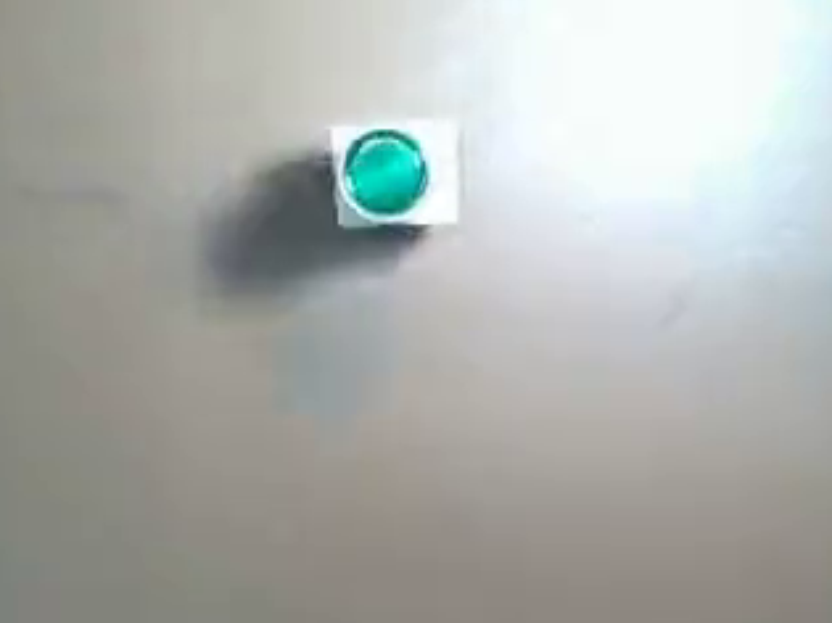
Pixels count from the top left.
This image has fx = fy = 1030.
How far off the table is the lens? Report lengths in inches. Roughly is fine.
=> around 14 in
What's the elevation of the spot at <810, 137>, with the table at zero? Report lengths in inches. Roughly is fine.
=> around 0 in
